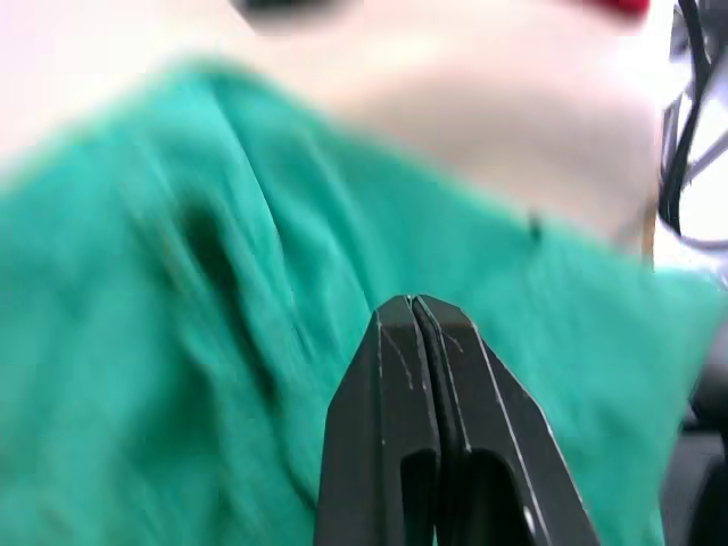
The picture puts point (339,226) at a depth of 16 cm.
Behind point (411,332), at a greater camera distance, sits point (356,195), by 10 cm.
The camera sees point (607,126) at a depth of 27 cm.
The distance from the camera to point (555,256) is 17 cm.
Point (444,416) appears at a camera distance of 6 cm.
The camera is separated from point (421,303) by 8 cm.
Point (356,195) lies at a distance from point (421,303) of about 9 cm.
The distance from point (607,126) to point (555,256) is 16 cm.
